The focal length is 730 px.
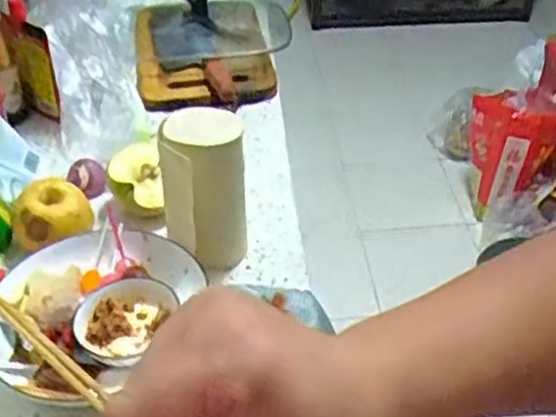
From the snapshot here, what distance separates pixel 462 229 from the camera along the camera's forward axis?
1.929m

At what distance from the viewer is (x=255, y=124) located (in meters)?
0.993

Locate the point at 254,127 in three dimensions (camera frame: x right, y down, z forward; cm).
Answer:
(-3.2, -11.1, 99.3)

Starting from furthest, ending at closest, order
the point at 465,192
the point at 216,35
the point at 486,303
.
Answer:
the point at 465,192, the point at 216,35, the point at 486,303

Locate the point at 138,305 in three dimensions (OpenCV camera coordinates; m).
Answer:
(-0.137, 0.095, 0.736)

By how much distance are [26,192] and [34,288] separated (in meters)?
0.108

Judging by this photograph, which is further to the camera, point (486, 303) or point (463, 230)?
point (463, 230)

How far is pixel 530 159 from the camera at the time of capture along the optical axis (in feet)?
6.015

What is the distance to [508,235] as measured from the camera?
1746 mm

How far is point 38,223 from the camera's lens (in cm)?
79.1

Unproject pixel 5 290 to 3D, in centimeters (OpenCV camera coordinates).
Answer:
(-26.7, 8.0, 73.6)

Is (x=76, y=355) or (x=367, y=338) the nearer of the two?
(x=367, y=338)

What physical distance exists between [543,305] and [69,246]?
0.578 metres

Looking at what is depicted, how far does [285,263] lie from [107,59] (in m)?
0.437

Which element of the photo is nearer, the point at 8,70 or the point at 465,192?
the point at 8,70

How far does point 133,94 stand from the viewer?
1026mm

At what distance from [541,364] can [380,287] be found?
1.718 metres

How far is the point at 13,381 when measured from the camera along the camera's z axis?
664 millimetres

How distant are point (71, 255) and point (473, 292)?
0.553 m

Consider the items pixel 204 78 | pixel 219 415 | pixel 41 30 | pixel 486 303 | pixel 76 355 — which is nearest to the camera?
pixel 219 415

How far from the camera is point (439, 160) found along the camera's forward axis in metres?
2.083

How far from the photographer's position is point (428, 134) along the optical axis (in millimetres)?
2286

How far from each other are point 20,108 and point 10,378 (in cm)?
44.7
